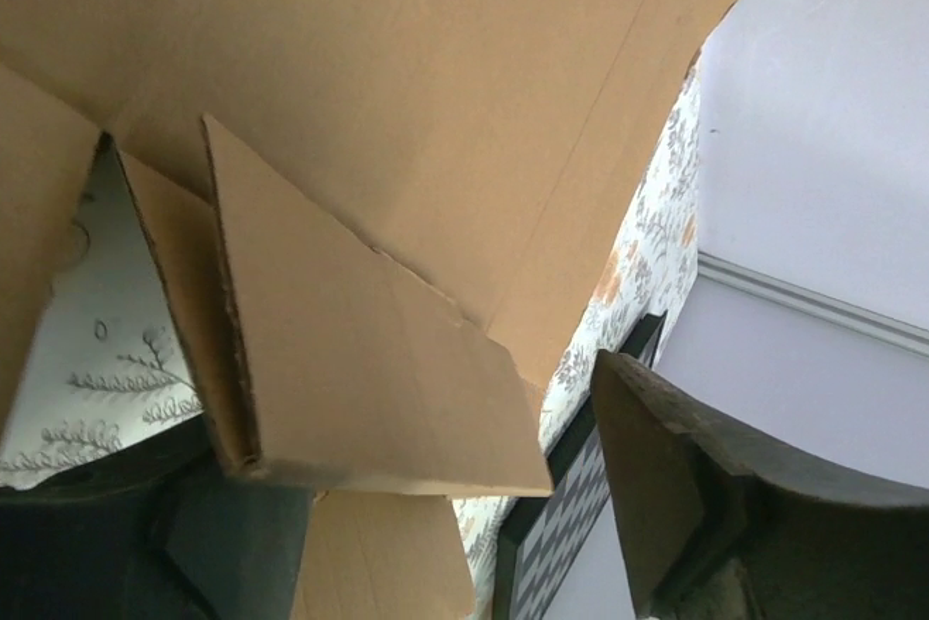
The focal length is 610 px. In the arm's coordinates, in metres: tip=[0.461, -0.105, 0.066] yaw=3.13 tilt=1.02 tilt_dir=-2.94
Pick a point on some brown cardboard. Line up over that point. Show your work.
Brown cardboard: at (444, 76)
Going straight down, the gripper lands at: (330, 298)
Offset right in the image ≈ 0.055 m
Offset up in the image ≈ 0.045 m
Image right, in the arm's axes = (cos(yaw), sin(yaw)) = (cos(3.13), sin(3.13)) = (-1.000, 0.012)
Image up, in the arm's axes = (-sin(yaw), cos(yaw)) = (-0.012, -1.000)
Move = offset right · image right + offset up · image up = 0.055 · (-1.000, 0.012) + 0.045 · (-0.012, -1.000) = (-0.056, -0.044) m
New position = tip + move = (0.461, -0.105) + (-0.056, -0.044) = (0.405, -0.149) m
Length of the move = √((-0.056)² + (-0.044)²) = 0.071 m
Lined up before moving (within 0.02 m)? 0.071 ≥ 0.02, so no
